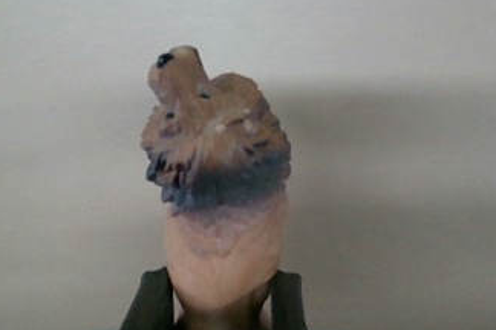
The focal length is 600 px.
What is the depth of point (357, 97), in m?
0.300
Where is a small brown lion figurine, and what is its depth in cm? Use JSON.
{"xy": [213, 139], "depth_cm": 12.3}
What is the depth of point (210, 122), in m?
0.125
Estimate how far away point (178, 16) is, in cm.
29.9
